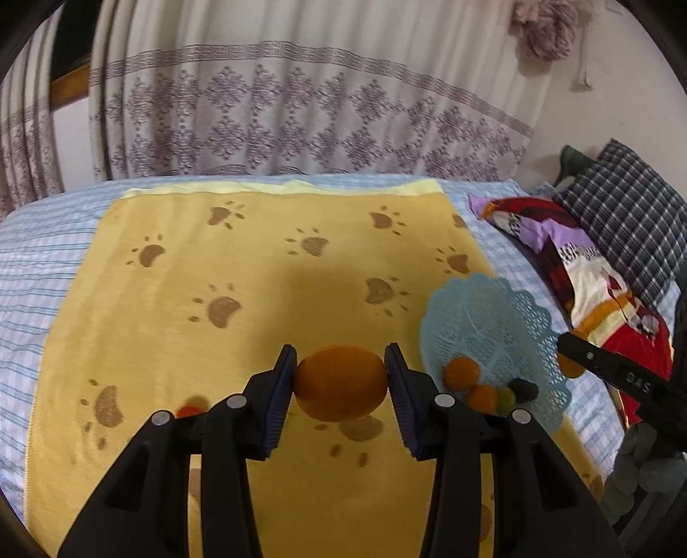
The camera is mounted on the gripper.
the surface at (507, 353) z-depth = 0.284 metres
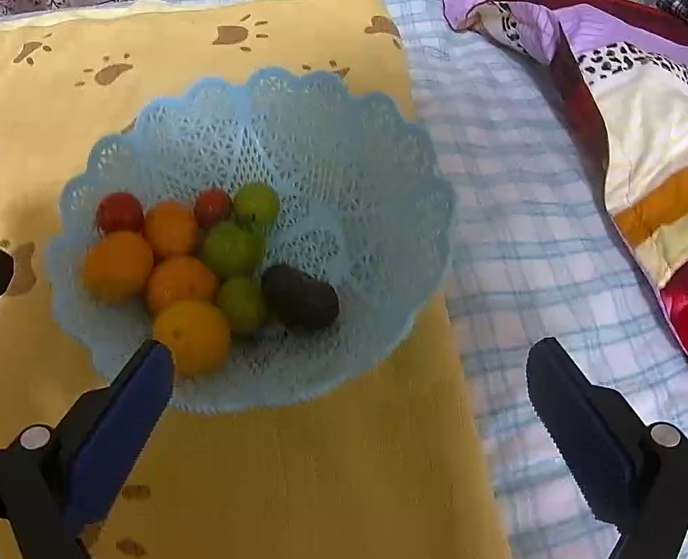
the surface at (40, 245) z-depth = 0.243 metres
